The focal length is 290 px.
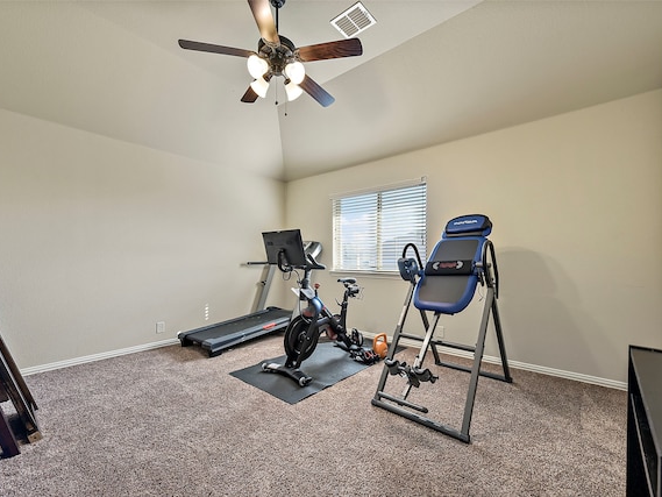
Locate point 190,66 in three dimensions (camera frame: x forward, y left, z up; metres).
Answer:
(3.23, 1.52, 1.97)

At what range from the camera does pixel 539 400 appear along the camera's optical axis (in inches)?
94.3

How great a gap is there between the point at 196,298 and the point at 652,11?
5.35 meters

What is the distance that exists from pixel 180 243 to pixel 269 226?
1519 millimetres

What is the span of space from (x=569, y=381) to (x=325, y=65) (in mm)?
3961

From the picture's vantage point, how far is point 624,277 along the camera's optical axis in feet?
8.40

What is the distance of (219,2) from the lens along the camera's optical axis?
7.83 ft

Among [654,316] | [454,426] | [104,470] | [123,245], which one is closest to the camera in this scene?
[104,470]

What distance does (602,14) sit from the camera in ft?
6.92

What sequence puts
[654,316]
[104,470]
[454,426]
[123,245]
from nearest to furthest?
[104,470]
[454,426]
[654,316]
[123,245]

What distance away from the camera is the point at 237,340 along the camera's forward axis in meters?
3.76

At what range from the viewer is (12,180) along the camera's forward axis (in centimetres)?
300

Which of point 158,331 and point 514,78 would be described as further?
point 158,331

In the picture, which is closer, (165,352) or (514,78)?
(514,78)

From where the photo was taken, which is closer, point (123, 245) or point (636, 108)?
point (636, 108)

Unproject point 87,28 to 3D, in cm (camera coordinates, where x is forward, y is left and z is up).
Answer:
(263, 213, 193)

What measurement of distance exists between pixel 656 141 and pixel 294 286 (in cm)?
473

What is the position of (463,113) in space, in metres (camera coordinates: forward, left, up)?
(3.19, -1.45, 1.48)

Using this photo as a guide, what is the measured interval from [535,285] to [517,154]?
140cm

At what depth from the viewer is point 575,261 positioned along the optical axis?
109 inches

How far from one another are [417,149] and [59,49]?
12.4ft

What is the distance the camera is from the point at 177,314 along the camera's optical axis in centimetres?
412

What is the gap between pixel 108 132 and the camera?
3.50 meters
